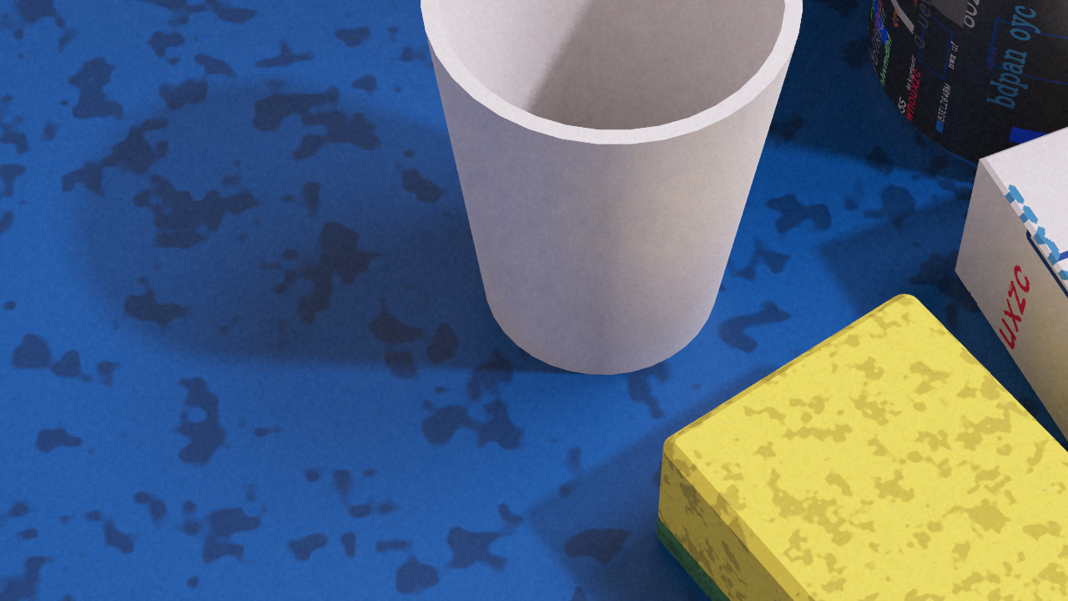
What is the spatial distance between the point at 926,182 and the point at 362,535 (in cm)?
13.7

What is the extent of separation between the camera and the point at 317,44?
56.7 cm

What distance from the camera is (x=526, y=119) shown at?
44.9cm

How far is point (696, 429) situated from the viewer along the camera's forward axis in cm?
47.5

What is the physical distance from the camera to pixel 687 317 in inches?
20.15

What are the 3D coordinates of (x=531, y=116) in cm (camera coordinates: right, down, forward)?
(0.0, -3.0, 45.0)

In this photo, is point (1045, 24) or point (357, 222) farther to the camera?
point (357, 222)

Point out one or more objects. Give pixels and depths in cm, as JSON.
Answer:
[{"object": "cup", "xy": [607, 204], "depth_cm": 46.4}]

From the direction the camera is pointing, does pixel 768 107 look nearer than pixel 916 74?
Yes

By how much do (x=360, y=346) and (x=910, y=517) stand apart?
0.385 feet

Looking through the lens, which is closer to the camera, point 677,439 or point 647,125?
point 677,439

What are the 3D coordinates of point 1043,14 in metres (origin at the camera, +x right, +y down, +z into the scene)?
(0.094, -0.053, 0.502)

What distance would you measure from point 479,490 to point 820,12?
137mm

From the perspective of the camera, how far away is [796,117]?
0.556 meters

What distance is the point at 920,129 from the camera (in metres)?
0.547

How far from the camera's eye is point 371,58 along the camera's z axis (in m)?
0.565

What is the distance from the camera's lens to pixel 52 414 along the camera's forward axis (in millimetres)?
514
